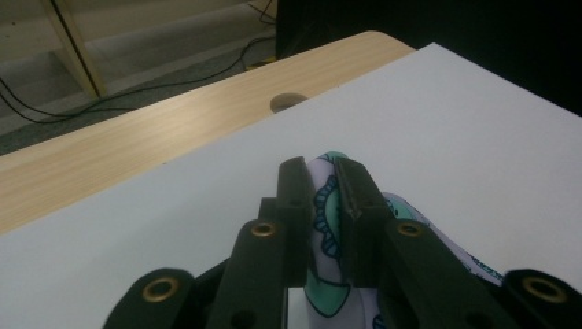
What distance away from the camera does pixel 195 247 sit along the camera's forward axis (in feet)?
0.629

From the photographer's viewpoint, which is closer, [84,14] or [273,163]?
[273,163]

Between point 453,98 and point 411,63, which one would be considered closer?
point 453,98

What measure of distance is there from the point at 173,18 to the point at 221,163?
4.131 ft

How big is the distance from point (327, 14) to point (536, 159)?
1117 millimetres

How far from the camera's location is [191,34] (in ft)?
5.429

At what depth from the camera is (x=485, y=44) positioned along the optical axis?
2.192 feet

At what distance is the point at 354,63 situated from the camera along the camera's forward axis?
1.323 feet

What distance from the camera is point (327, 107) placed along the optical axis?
0.987ft

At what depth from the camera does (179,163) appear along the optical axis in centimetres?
23.5

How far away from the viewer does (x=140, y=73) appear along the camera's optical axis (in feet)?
4.537

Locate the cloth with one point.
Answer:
(326, 206)

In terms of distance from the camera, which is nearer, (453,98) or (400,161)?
(400,161)

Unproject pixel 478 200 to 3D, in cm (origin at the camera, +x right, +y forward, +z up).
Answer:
(15.4, 24.2, -3.0)

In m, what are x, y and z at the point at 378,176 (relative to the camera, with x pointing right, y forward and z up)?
(0.074, 0.248, -0.010)

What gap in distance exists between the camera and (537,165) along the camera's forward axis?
0.907ft

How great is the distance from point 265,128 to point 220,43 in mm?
1544

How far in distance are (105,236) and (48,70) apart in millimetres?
1544
